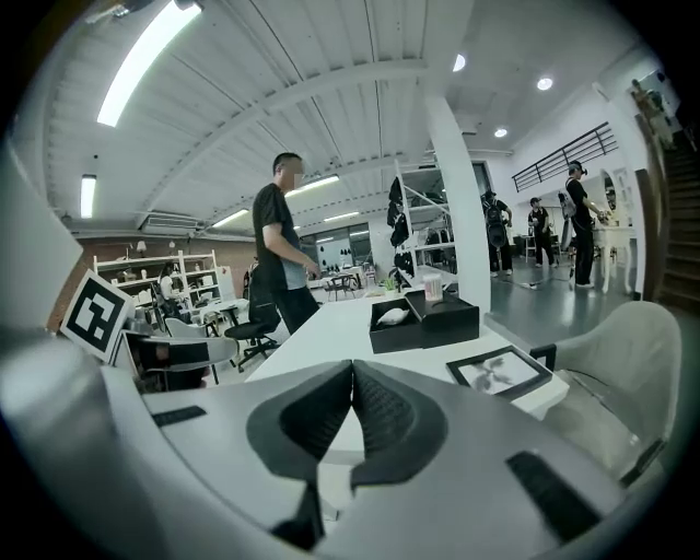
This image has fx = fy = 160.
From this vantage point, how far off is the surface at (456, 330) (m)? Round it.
0.3 metres

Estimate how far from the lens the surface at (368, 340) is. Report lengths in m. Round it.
0.4 metres

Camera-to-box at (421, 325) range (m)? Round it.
0.3 metres

